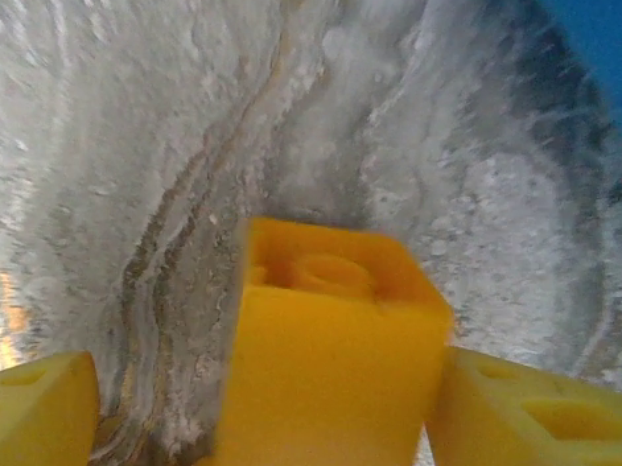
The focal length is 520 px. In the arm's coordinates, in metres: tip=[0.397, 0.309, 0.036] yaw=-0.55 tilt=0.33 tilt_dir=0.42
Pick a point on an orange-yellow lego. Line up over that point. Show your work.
Orange-yellow lego: pixel (340, 365)
Going straight down, the gripper lands at: (261, 373)
Offset right in the image ≈ 0.010 m
Offset up in the image ≈ 0.008 m
Image right, in the arm's axes = (cos(yaw), sin(yaw)) = (cos(-0.55), sin(-0.55)) = (0.853, -0.523)
Image up, in the arm's axes = (-sin(yaw), cos(yaw)) = (0.523, 0.853)
Move = offset right * image right + offset up * image up = 0.010 * (0.853, -0.523) + 0.008 * (0.523, 0.853) = (0.013, 0.002) m
Target = tip + move = (0.397, 0.309) + (0.013, 0.002) = (0.410, 0.311) m
Length of the move = sqrt(0.013^2 + 0.002^2) = 0.013 m
Lined up before moving (within 0.02 m)? 0.013 < 0.02, so yes
